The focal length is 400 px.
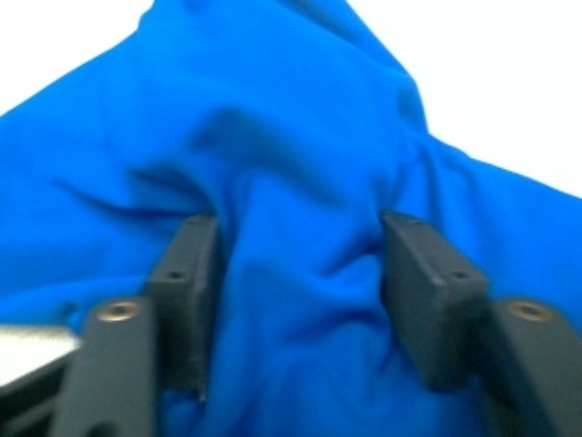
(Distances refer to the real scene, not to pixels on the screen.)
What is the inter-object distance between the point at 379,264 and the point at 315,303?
2.0 centimetres

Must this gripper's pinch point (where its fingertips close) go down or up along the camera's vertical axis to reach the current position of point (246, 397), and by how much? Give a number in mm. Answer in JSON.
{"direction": "down", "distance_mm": 28}

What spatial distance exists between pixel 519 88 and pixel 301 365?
0.155 metres

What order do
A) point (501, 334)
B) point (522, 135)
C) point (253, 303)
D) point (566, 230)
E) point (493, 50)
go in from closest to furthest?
point (501, 334) < point (253, 303) < point (566, 230) < point (522, 135) < point (493, 50)

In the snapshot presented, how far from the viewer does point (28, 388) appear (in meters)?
0.058

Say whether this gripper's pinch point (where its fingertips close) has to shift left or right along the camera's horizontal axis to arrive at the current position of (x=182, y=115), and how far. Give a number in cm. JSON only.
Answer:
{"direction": "left", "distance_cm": 2.8}

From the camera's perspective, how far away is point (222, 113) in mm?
94

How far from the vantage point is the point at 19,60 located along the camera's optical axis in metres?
0.150

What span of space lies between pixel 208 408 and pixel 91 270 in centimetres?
4.1

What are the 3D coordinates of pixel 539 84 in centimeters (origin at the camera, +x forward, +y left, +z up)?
(17.4, -10.5, 5.7)

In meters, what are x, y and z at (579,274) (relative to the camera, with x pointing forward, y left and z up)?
(0.102, -0.071, -0.014)

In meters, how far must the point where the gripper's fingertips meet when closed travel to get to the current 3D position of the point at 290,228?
0.020

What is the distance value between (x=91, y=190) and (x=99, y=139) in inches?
0.60

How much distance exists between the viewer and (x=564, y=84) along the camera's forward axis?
176 millimetres

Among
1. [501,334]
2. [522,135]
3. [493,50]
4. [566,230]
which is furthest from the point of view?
[493,50]

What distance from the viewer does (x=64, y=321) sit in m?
0.082

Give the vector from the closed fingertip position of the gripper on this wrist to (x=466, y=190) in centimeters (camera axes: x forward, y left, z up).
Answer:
(0.1, -4.8, 1.5)

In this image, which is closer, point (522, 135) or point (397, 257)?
point (397, 257)

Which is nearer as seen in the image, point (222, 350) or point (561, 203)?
point (222, 350)

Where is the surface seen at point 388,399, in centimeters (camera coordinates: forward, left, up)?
(7.9, -1.9, -3.6)

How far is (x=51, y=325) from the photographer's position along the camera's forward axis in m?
0.081

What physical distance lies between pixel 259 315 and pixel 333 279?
2.0 centimetres

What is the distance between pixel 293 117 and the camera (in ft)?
0.323

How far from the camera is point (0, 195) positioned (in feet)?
0.304

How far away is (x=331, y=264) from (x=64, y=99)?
89 millimetres

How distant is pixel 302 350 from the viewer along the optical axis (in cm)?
8.3

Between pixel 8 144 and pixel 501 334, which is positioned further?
pixel 8 144
